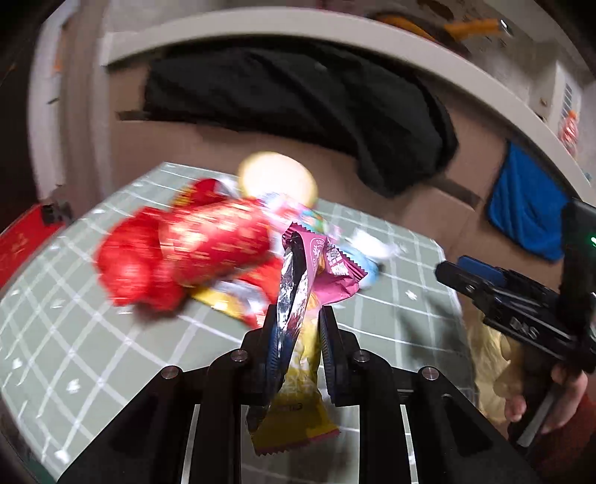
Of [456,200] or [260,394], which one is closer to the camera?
[260,394]

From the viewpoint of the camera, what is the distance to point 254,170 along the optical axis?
295 millimetres

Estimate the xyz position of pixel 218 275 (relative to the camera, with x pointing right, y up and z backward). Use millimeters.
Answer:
(-66, -19, -180)

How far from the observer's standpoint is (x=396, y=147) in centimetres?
29.6

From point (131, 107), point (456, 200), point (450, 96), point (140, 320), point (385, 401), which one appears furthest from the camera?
point (131, 107)

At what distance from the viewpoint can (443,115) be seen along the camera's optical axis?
0.814ft

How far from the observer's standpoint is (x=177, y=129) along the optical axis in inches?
15.42

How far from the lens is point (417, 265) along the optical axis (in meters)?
0.31

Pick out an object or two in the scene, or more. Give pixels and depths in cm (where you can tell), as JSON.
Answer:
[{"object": "red paper cup", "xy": [208, 257], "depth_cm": 16.4}, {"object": "green checked table", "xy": [111, 354]}, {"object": "round yellow lid", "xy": [277, 179], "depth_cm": 29.7}, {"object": "black jacket", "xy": [298, 108], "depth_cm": 30.5}, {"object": "silver-lined pink wrapper", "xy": [317, 276], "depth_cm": 11.9}]

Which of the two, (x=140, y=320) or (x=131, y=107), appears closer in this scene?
(x=140, y=320)

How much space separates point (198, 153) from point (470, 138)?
51.9cm

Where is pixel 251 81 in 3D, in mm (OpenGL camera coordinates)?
(-79, 280, -295)

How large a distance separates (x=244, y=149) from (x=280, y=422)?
42.0 cm

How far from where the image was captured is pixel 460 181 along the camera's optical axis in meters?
0.32

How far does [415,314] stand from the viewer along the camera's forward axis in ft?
0.79

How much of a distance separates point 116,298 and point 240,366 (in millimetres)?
126

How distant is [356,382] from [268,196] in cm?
23.2

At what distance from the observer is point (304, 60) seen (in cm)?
26.5
